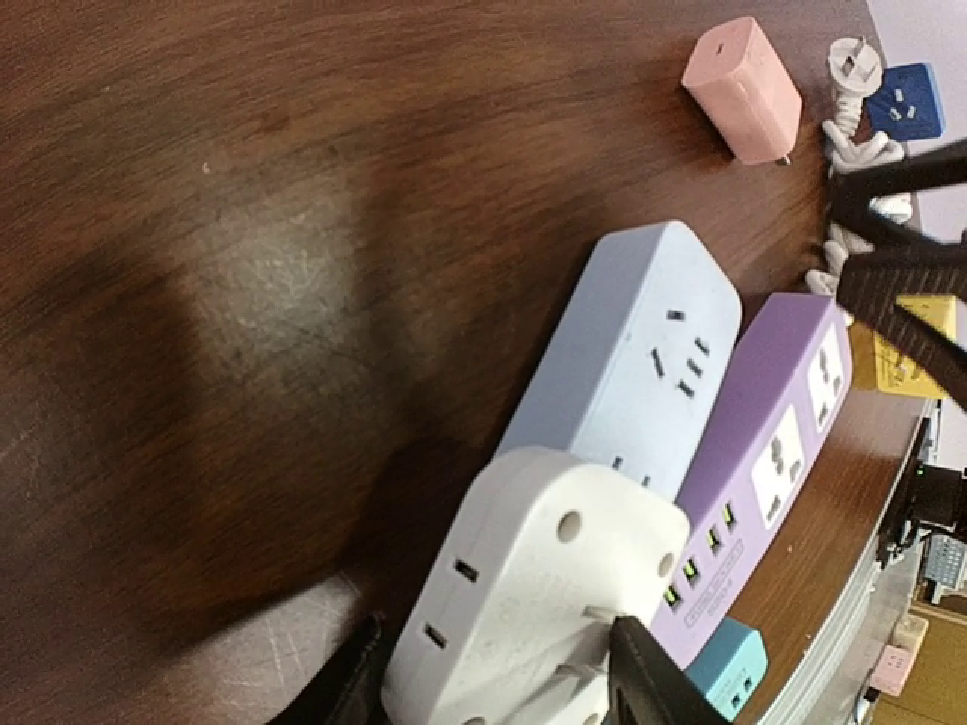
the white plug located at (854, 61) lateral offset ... 18.7 centimetres right
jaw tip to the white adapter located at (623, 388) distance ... 6.0 centimetres
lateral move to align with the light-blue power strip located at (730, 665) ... 8.9 centimetres right
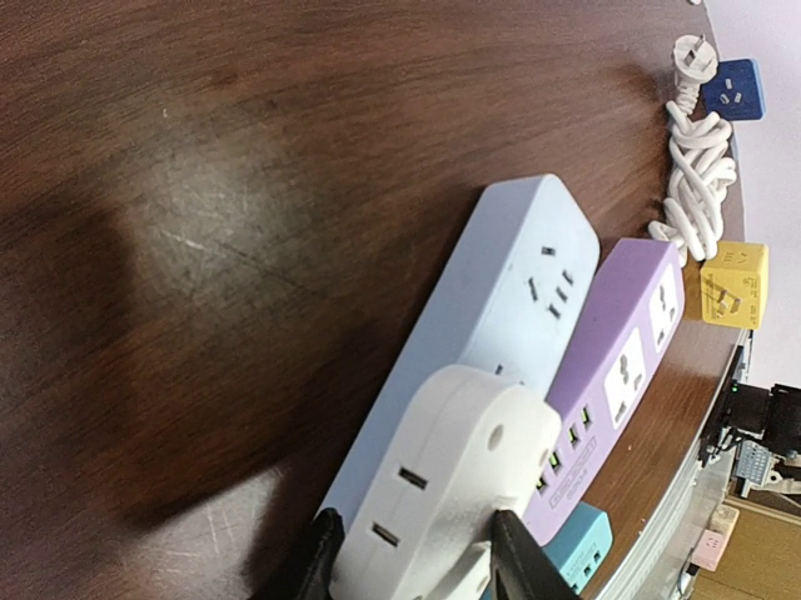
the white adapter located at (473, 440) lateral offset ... 1.0 centimetres right
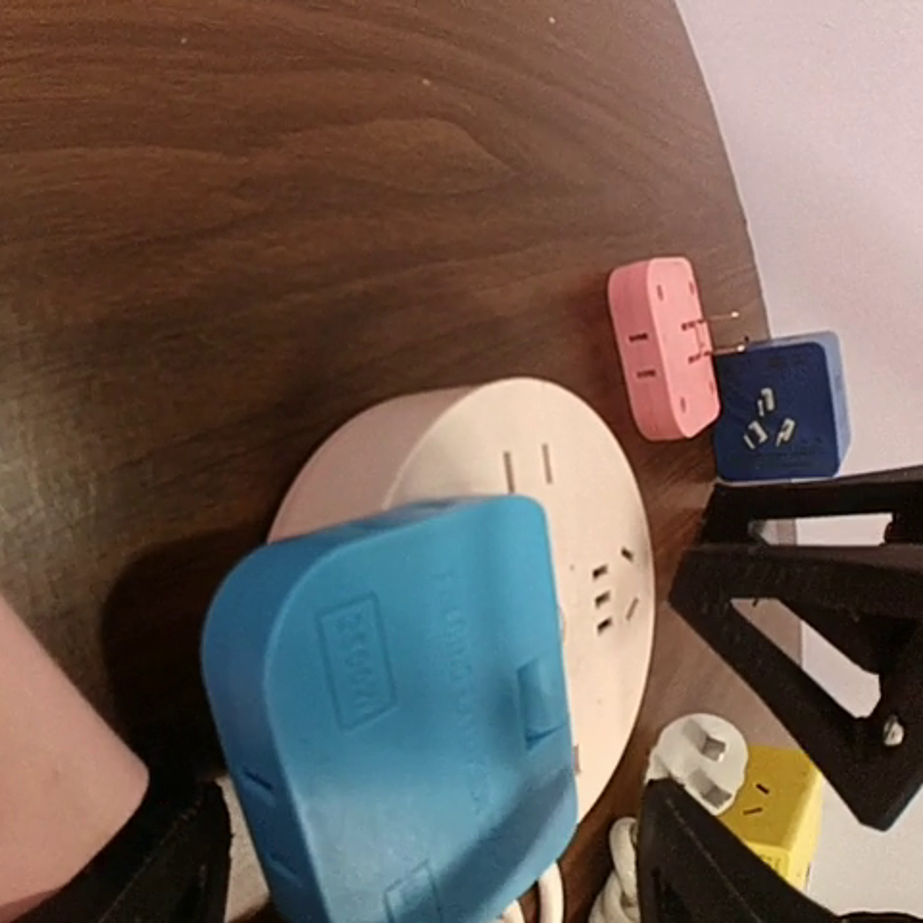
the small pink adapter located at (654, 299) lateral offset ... 7.5 centimetres right
